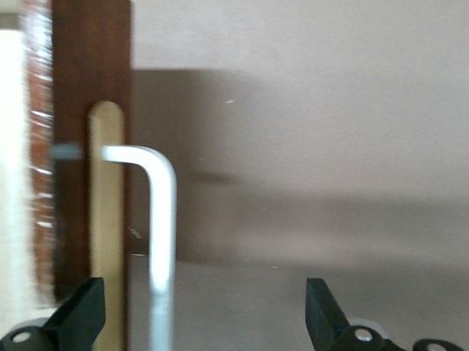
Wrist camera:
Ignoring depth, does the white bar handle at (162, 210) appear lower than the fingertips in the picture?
No
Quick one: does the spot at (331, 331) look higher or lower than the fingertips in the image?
Lower
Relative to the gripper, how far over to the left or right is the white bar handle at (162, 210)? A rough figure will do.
Left 0.02 m
